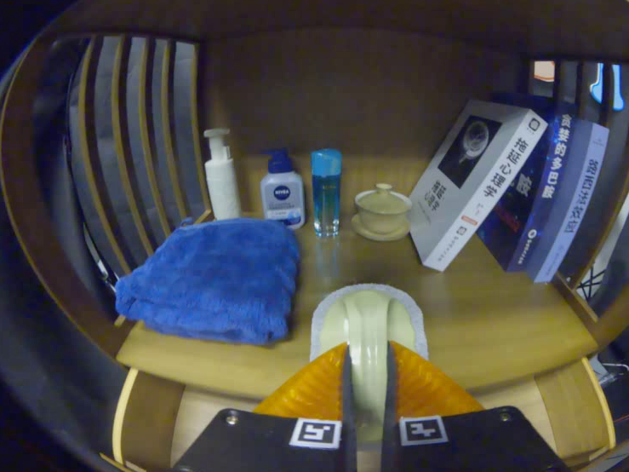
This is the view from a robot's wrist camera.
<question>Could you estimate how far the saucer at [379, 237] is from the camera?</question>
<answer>14.9 in</answer>
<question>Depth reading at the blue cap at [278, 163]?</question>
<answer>14.5 in</answer>
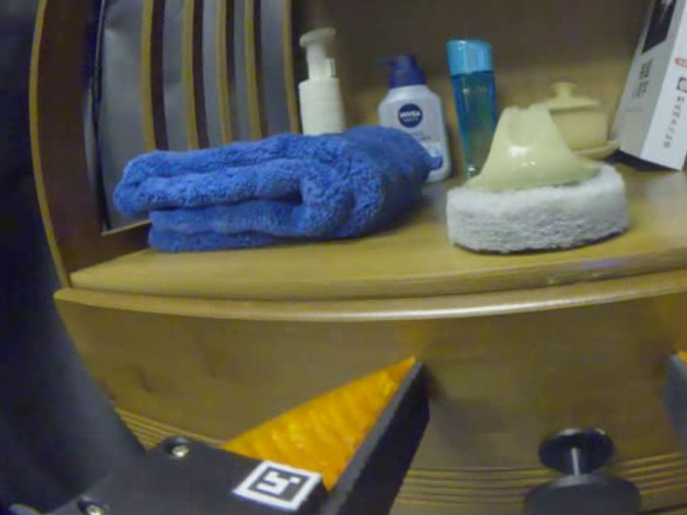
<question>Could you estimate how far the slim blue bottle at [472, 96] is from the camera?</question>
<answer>14.6 in</answer>
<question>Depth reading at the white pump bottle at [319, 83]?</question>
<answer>17.1 in</answer>
